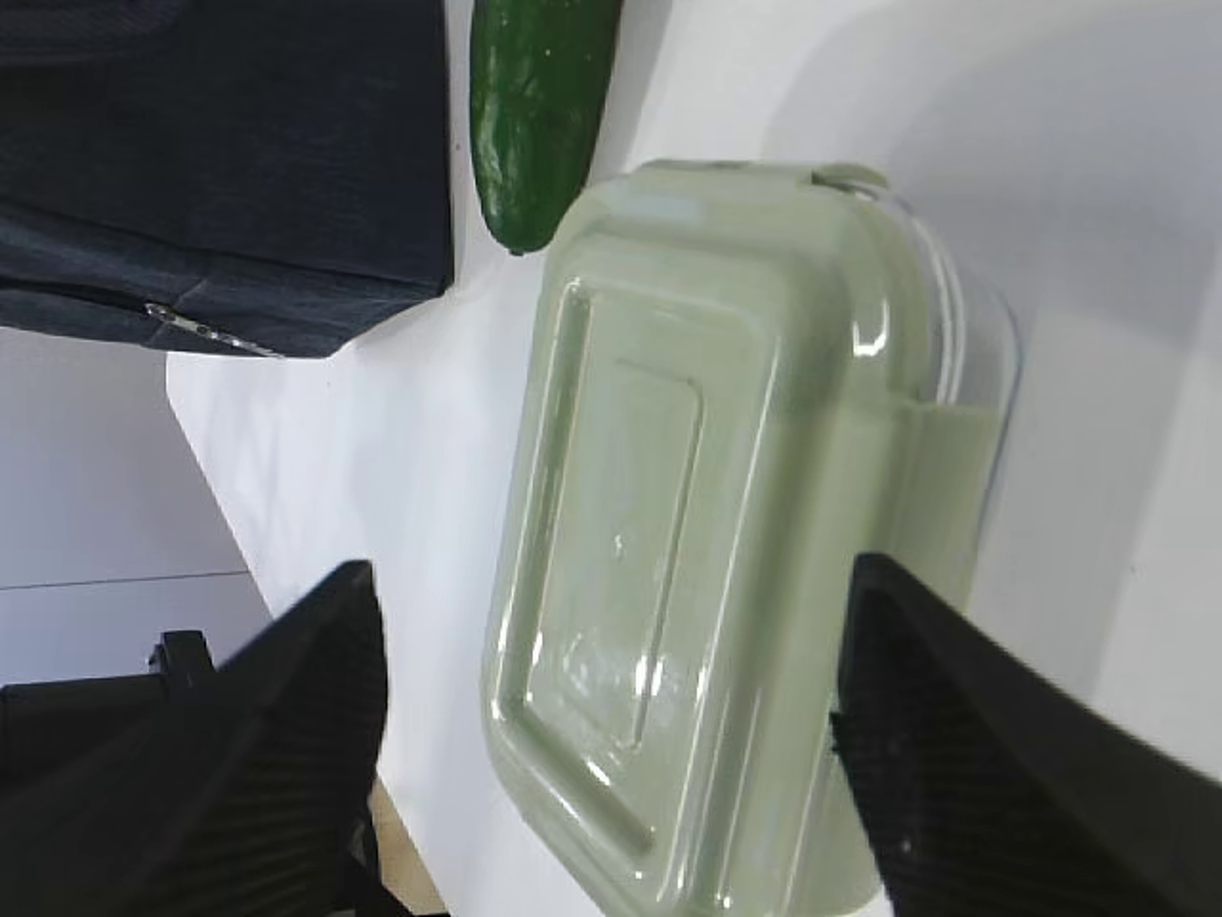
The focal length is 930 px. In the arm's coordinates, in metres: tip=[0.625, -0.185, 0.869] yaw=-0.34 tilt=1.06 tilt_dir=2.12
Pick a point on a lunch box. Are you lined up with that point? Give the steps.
Lunch box: pixel (707, 518)
Where the gripper would land, going straight down: (1029, 599)
Offset right in the image ≈ -0.021 m
Offset up in the image ≈ 0.015 m
Image right, in the arm's axes = (cos(yaw), sin(yaw)) = (cos(-0.34), sin(-0.34)) = (0.943, -0.333)
Image up, in the arm's axes = (-sin(yaw), cos(yaw)) = (0.333, 0.943)
Move = offset right × image right + offset up × image up = -0.021 × (0.943, -0.333) + 0.015 × (0.333, 0.943) = (-0.015, 0.021) m
New position = tip + move = (0.625, -0.185) + (-0.015, 0.021) = (0.610, -0.164) m
Length of the move = √((-0.015)² + 0.021²) = 0.026 m
Lined up (within 0.02 m)? 0.026 ≥ 0.02, so no
